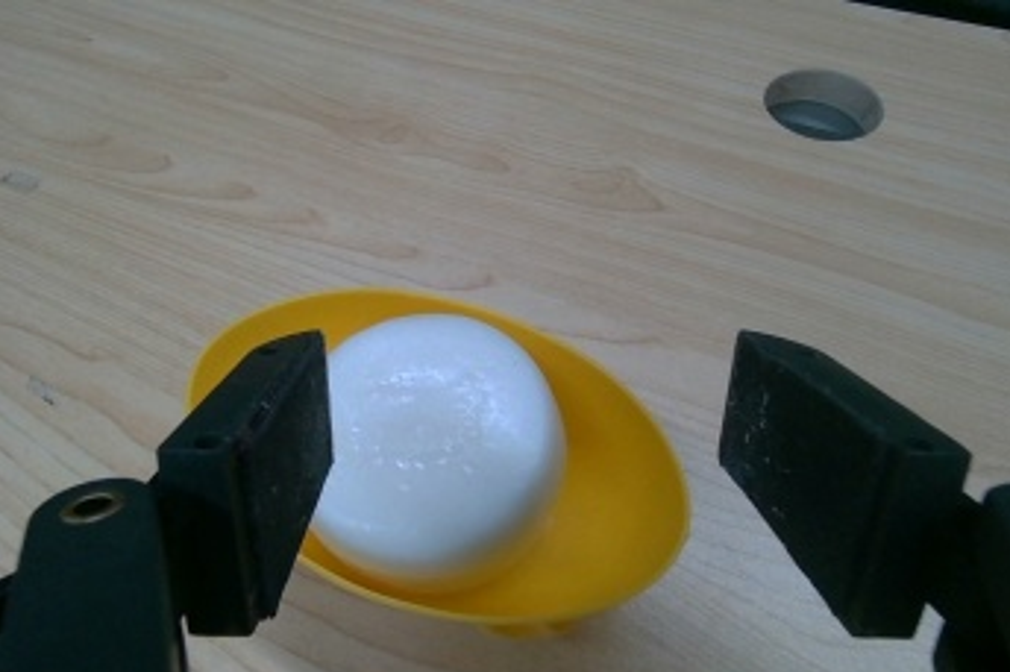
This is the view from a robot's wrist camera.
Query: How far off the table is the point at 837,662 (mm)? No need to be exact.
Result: 0
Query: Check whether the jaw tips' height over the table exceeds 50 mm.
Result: yes
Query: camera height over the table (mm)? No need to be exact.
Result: 194
